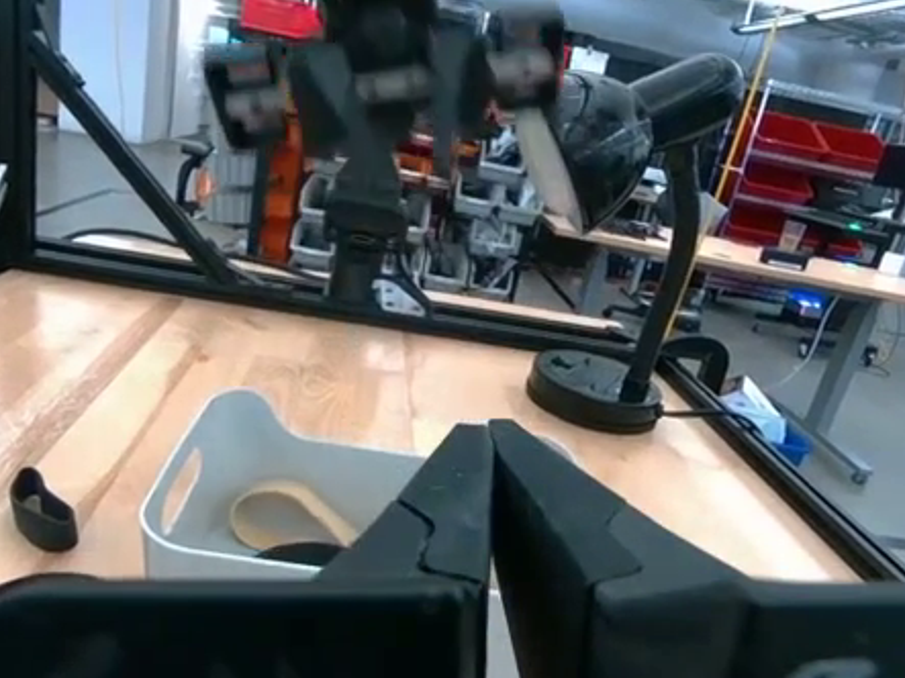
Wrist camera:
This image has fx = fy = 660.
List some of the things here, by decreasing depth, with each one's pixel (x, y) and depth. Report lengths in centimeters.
red plastic bin: [769, 182]; 358.0 cm
red plastic bin: [777, 133]; 352.2 cm
red plastic bin: [856, 150]; 351.5 cm
white plastic bin: [450, 272]; 238.2 cm
white plastic bin: [501, 288]; 237.8 cm
white plastic bin: [487, 237]; 232.2 cm
white plastic bin: [474, 199]; 229.6 cm
white plastic bin: [487, 170]; 220.4 cm
black desk lamp: [585, 164]; 46.3 cm

